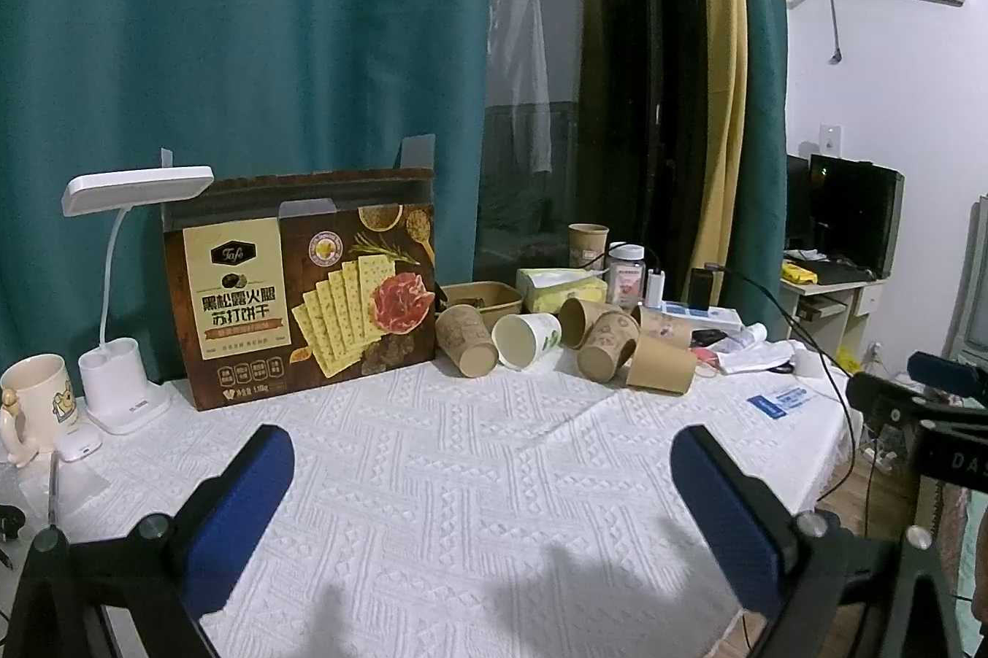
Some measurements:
- 90 mm wide hole, the brown paper cup @ (463, 335) pass or not
A: No B: Yes
- B
- Please, the length of the brown paper cup @ (463, 335)?
A: 105 mm B: 177 mm
- A
- Measure the brown paper cup @ (463, 335) to the cracker box @ (301, 283), straight line.
A: 426 mm B: 220 mm
- B
